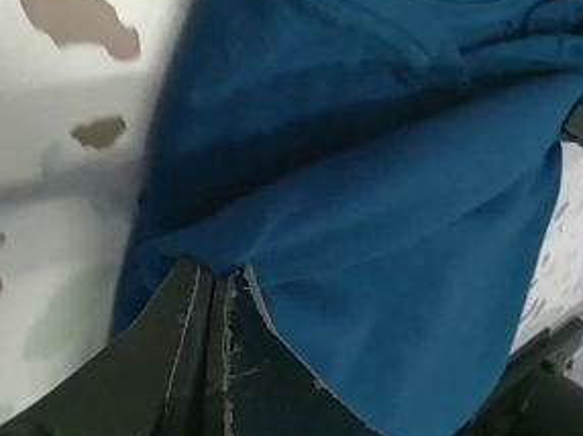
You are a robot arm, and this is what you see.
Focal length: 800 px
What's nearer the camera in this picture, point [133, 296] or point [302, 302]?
point [133, 296]

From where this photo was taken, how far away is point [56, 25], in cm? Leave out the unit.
13.8

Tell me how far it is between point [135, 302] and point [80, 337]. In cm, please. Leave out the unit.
1.5

